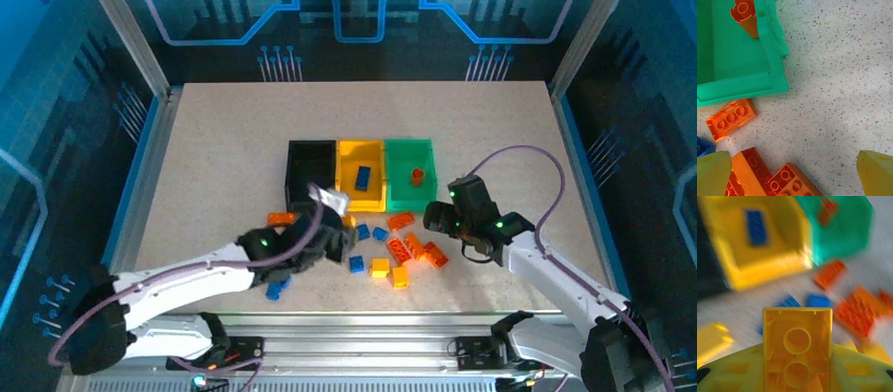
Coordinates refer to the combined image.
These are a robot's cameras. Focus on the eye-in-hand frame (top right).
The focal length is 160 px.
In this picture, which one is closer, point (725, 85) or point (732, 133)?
point (725, 85)

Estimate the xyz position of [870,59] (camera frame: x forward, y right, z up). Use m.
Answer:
(0.182, 0.084, 0.044)

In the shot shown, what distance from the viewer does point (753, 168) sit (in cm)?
16.9

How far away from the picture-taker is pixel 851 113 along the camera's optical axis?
0.585 ft

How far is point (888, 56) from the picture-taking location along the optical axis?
17.7cm

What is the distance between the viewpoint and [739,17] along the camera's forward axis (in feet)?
0.59

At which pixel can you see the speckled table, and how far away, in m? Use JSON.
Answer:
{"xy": [852, 81], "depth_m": 0.183}

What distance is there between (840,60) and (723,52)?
0.521 ft

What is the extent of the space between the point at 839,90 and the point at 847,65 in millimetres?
31

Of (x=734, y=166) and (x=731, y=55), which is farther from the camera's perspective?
(x=731, y=55)

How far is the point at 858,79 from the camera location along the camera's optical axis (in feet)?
0.60

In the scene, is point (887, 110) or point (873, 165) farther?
point (887, 110)

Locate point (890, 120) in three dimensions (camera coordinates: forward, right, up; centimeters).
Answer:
(16.9, 10.0, -2.4)

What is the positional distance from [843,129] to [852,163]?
0.121 ft

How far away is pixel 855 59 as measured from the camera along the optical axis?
0.607 ft

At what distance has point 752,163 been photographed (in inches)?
6.92

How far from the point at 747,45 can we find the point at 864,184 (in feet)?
0.67

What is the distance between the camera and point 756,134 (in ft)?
0.66
